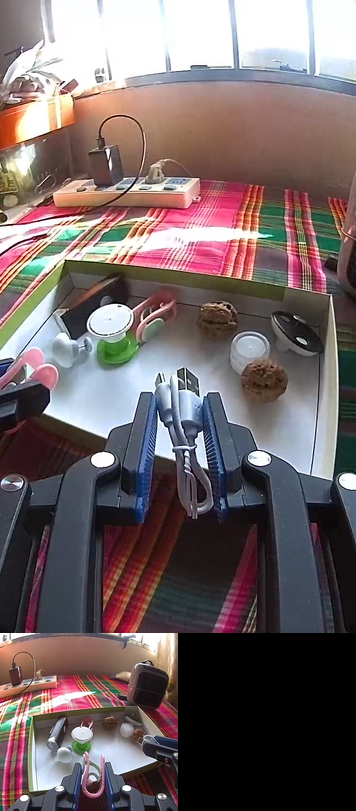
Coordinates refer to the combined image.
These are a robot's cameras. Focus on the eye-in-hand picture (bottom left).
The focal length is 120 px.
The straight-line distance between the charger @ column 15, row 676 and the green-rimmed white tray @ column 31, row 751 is 32.7 cm.
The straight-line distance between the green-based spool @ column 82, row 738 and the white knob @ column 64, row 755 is 3.6 cm.
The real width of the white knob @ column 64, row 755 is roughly 2.3 cm.
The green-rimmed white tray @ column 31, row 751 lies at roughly 15.8 cm from the camera.
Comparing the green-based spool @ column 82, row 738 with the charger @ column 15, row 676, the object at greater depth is the charger.
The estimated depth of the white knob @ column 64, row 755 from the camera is 16.9 cm.
